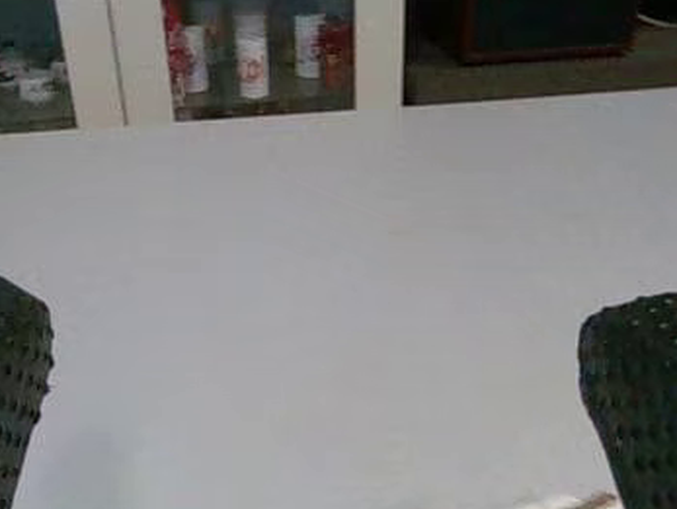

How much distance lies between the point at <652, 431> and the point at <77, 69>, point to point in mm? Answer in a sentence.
Taking depth into account, the point at <652, 431> and the point at <77, 69> are 963 mm apart.
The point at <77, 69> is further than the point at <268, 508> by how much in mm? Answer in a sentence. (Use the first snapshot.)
The extra depth of the point at <77, 69> over the point at <268, 508> is 701 mm.
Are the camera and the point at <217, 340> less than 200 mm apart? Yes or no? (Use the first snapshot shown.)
No.
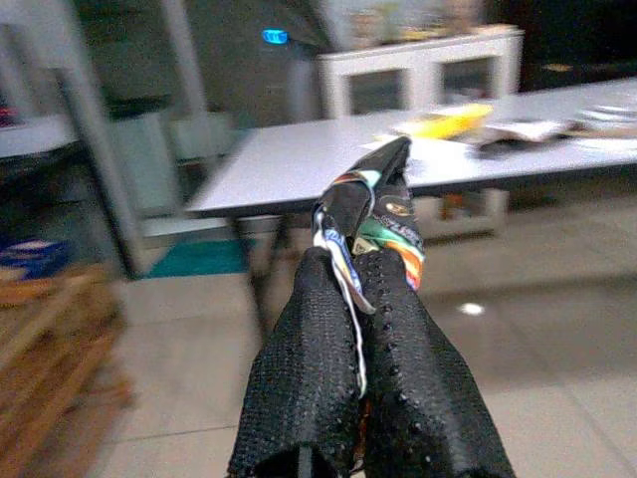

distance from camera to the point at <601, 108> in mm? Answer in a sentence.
From the viewpoint of this photo, the point at <601, 108> is 883 mm away.
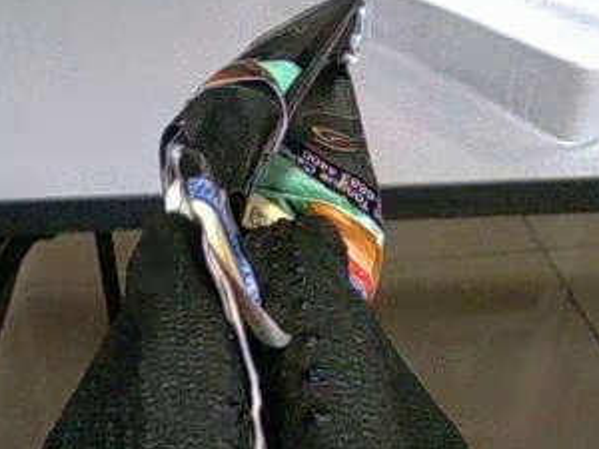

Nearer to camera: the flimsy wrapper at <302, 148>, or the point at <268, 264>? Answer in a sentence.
Looking at the flimsy wrapper at <302, 148> and the point at <268, 264>, what sits nearer the lens is the point at <268, 264>.
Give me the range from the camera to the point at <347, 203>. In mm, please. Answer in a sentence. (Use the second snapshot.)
The point at <347, 203> appears at a camera distance of 109 mm.
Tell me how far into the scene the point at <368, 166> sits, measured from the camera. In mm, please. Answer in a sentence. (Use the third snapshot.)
From the lens, the point at <368, 166> is about 138 mm away.
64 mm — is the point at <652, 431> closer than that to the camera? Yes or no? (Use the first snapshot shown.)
No.
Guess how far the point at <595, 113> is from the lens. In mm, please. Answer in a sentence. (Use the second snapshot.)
Seen from the camera, the point at <595, 113> lies at a depth of 884 mm.
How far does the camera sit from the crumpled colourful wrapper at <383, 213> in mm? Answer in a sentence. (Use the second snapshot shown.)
The estimated depth of the crumpled colourful wrapper at <383, 213> from the camera is 130 mm.
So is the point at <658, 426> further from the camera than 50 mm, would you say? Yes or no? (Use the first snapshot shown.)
Yes.
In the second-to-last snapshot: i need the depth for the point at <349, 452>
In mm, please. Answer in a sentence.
In camera coordinates, the point at <349, 452> has a depth of 57 mm.
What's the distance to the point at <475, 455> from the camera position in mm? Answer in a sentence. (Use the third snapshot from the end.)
From where the picture was taken, the point at <475, 455> is about 266 mm away.
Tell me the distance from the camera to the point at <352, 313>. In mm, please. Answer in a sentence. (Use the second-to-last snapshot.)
The point at <352, 313> has a depth from the camera of 72 mm.
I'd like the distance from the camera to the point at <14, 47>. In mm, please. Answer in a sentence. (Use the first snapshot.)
The point at <14, 47> appears at a camera distance of 956 mm.
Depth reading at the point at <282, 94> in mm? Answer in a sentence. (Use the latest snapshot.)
The point at <282, 94> has a depth from the camera of 121 mm.
